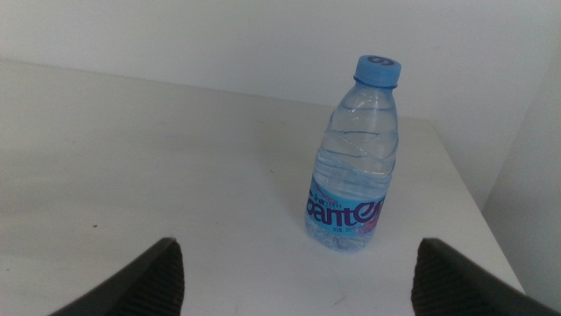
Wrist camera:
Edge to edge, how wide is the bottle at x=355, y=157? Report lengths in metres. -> Maybe 0.059 m.
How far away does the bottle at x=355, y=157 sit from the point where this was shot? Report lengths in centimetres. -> Roughly 30.0 cm from the viewpoint.
